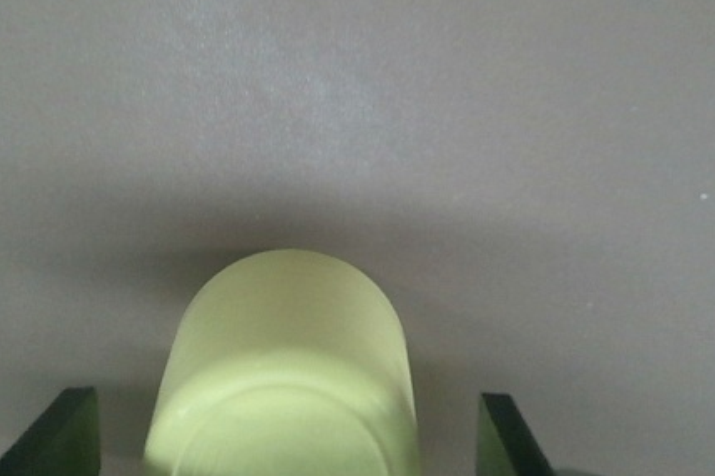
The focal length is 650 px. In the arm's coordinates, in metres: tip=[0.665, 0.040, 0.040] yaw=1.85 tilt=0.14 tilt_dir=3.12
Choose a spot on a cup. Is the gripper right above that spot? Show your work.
Cup: pixel (283, 415)
Where the gripper would land: (294, 409)
Offset right in the picture ≈ -0.002 m
Offset up in the picture ≈ 0.012 m
Picture right, in the arm's axes = (cos(yaw), sin(yaw)) = (cos(1.85), sin(1.85)) = (-0.276, 0.961)
Picture up, in the arm's axes = (-sin(yaw), cos(yaw)) = (-0.961, -0.276)
Move = offset right × picture right + offset up × picture up = -0.002 × (-0.276, 0.961) + 0.012 × (-0.961, -0.276) = (-0.011, -0.005) m
Target = tip + move = (0.665, 0.040) + (-0.011, -0.005) = (0.654, 0.035) m
Distance to move = √((-0.011)² + (-0.005)²) = 0.012 m
Lined up (within 0.02 m)? 0.012 < 0.02, so yes
